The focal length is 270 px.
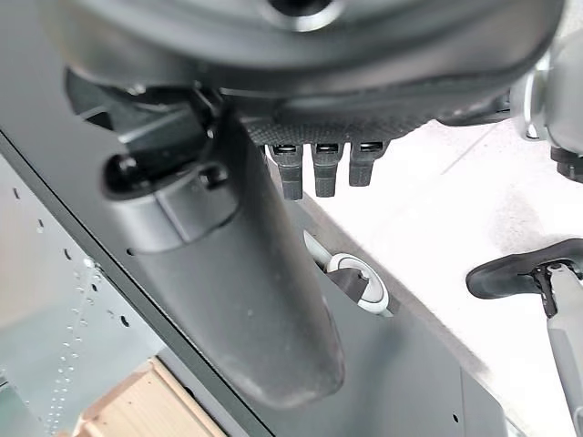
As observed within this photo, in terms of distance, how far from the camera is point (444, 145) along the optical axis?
0.48 m

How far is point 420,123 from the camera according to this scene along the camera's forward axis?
0.07 metres

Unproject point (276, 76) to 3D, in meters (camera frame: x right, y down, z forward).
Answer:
(-0.003, -0.027, 0.050)

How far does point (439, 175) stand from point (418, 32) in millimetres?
516

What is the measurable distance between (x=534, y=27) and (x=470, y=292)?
0.60m

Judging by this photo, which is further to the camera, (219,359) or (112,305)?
(112,305)

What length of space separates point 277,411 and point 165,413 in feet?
0.35

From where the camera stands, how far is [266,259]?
0.216 feet

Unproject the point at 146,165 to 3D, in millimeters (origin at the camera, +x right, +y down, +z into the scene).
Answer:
(-30, -12, 56)

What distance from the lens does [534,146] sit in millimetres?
424

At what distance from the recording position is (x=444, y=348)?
568 millimetres

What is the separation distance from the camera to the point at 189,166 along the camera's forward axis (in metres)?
0.06

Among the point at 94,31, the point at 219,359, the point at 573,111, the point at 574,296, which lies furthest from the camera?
the point at 574,296

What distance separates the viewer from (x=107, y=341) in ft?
0.90

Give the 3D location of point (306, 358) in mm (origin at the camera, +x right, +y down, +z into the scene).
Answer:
(5, 43, 88)

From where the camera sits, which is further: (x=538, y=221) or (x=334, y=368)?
(x=538, y=221)

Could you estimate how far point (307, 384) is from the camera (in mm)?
92

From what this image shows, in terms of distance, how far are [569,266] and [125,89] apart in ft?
2.05

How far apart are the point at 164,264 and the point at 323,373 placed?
69mm

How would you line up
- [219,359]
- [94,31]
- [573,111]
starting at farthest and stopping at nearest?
1. [573,111]
2. [219,359]
3. [94,31]

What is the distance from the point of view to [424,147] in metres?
0.49

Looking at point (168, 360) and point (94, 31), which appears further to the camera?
point (168, 360)

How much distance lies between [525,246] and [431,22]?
1.894ft
